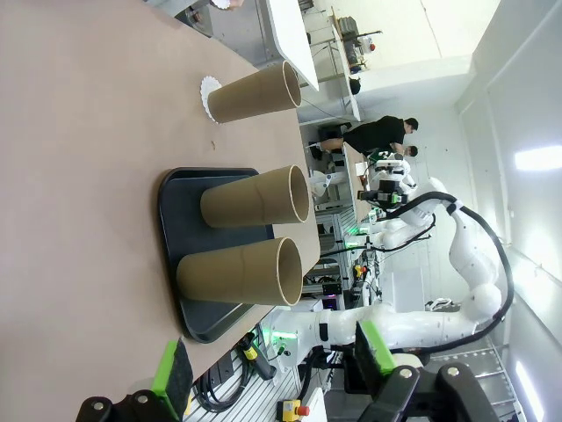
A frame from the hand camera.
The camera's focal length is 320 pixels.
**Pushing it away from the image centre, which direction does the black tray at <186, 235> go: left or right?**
Left.

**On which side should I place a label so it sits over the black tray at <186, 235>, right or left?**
Left.

